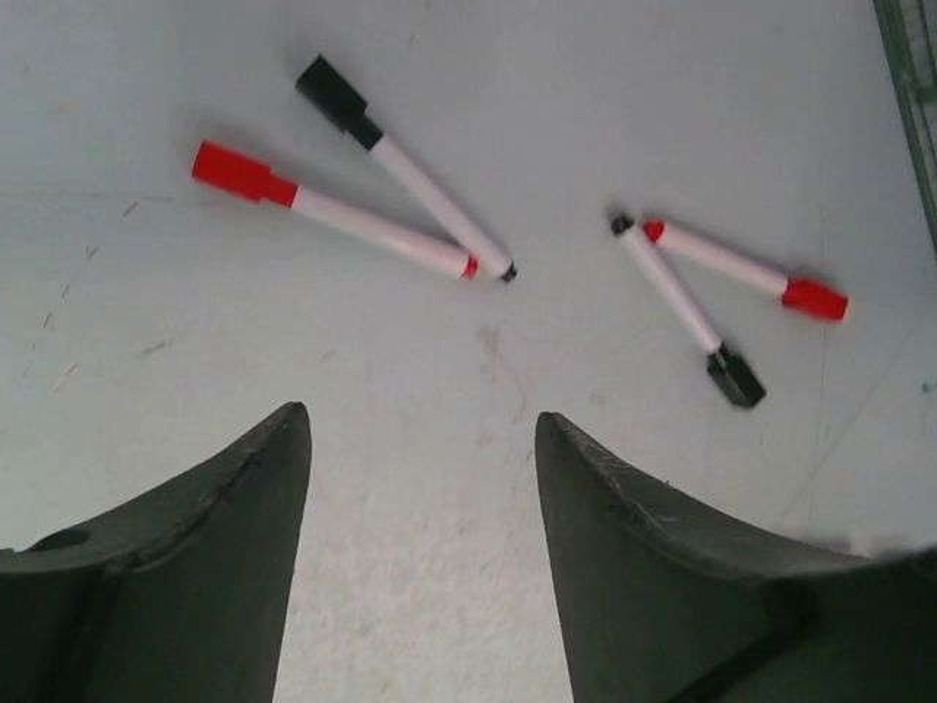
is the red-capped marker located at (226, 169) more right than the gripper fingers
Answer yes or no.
No.
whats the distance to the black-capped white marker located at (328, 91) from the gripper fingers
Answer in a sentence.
The gap between the jaw tips and the black-capped white marker located at (328, 91) is about 0.13m.
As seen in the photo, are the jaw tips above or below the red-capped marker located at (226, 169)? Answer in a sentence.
The jaw tips appear below the red-capped marker located at (226, 169) in the photo.
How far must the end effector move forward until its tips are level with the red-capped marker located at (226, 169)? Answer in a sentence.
The axial distance from the jaws to the red-capped marker located at (226, 169) is 0.10m.
